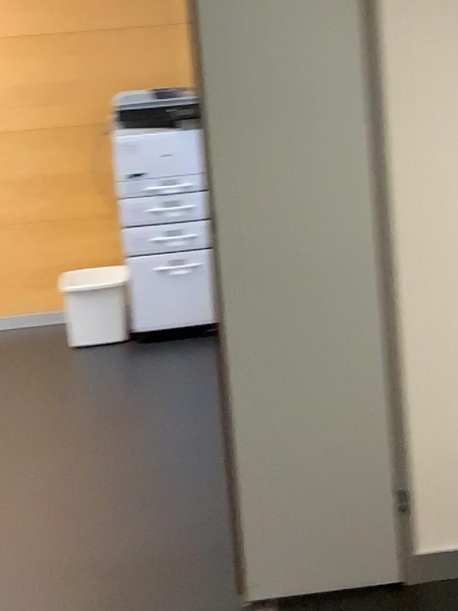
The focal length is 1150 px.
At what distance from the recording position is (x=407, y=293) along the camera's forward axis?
3.03 metres

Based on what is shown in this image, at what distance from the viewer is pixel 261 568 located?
3.13m

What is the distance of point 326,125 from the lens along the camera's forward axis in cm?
290

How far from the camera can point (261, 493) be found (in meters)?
3.08

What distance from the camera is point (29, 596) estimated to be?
3313 millimetres

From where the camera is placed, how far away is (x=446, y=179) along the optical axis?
2.98 meters

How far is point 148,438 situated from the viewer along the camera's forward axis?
453cm

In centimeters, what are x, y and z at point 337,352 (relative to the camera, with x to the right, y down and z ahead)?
(28, 12, 304)

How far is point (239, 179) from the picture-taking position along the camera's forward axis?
291 centimetres

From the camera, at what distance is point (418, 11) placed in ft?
9.42
